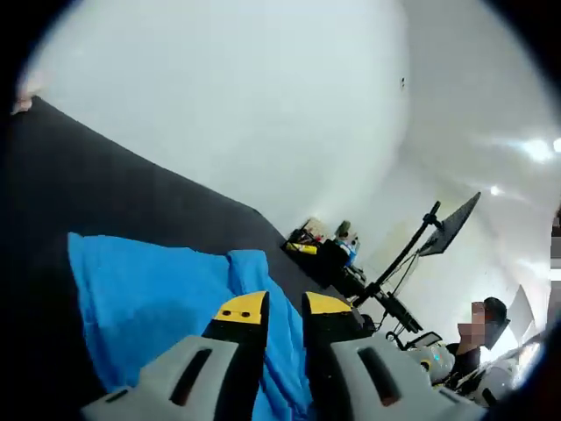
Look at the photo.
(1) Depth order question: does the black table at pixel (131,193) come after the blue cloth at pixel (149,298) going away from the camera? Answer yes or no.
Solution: yes
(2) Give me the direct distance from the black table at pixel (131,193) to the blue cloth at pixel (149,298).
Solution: around 8.3 in
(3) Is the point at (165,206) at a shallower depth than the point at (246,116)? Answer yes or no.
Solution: yes
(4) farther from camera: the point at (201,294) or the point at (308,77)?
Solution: the point at (308,77)
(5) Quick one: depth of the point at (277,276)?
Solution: around 16.8 in
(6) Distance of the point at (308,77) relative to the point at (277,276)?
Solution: around 26.9 in
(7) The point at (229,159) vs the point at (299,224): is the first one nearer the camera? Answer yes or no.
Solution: yes
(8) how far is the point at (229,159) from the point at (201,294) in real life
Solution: around 19.8 in
